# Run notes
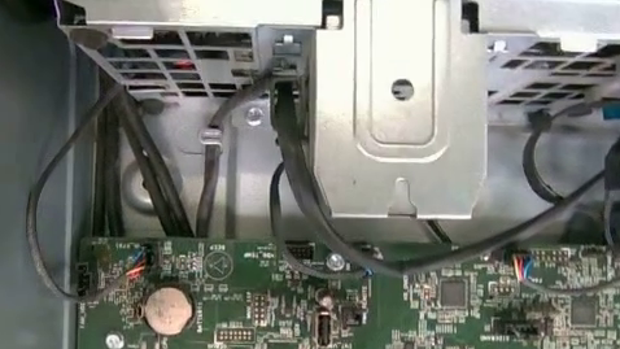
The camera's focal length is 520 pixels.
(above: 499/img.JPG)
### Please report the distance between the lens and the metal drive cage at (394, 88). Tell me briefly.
14.4cm, roughly.

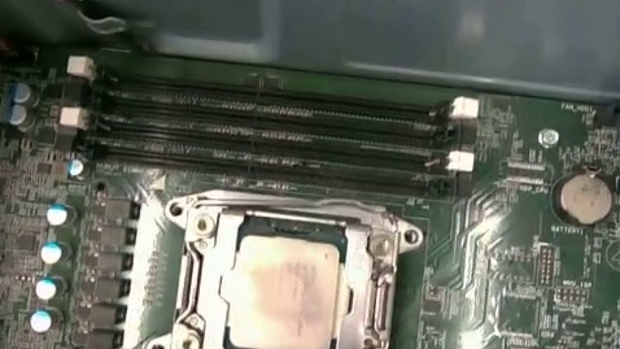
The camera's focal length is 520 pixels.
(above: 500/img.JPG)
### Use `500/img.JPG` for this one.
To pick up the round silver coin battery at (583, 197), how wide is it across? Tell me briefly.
It measures about 2.1cm.

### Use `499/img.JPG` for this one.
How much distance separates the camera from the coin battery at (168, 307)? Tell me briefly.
Roughly 21.5cm.

